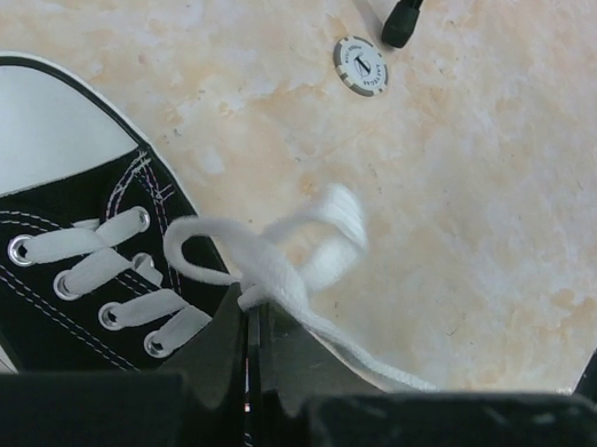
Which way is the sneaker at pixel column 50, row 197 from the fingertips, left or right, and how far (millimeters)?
Should be 67 millimeters left.
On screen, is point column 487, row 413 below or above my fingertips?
Point column 487, row 413 appears below the fingertips in the shot.
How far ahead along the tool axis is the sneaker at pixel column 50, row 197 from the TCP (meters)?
Around 0.029 meters to go.
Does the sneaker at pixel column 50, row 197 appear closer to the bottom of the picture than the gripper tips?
No.
